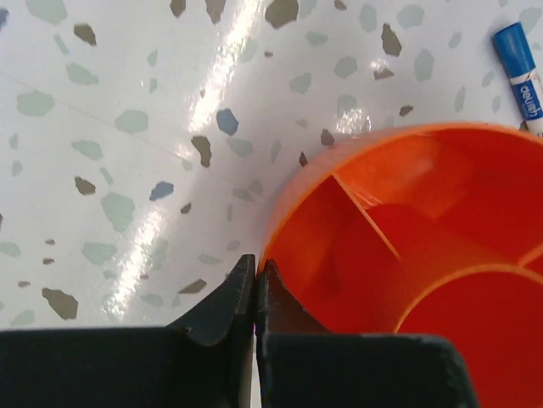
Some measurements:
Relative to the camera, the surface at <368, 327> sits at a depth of 5.2 inches.
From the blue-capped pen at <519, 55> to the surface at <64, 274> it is 12.4 inches.
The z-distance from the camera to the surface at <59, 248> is 7.6 inches.
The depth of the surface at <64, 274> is 7.7 inches.
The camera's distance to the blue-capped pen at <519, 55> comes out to 8.3 inches.
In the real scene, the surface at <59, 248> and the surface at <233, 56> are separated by 6.0 inches, point to point.
